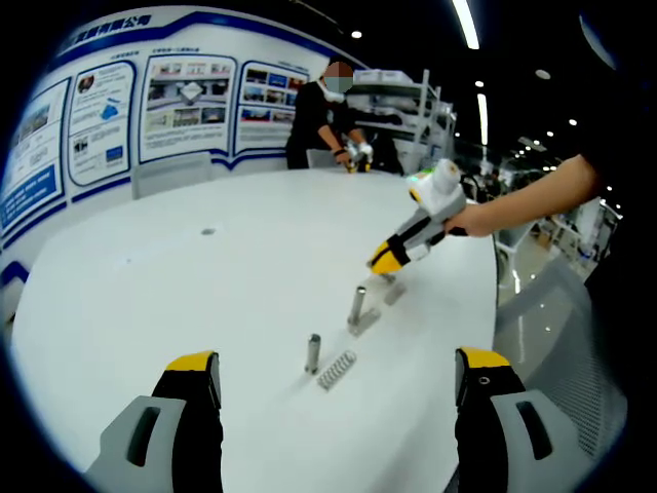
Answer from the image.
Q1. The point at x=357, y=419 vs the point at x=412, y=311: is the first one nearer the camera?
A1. Yep.

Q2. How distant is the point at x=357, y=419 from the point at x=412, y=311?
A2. ~19.1 centimeters.

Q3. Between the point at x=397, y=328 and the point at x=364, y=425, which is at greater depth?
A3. The point at x=397, y=328.

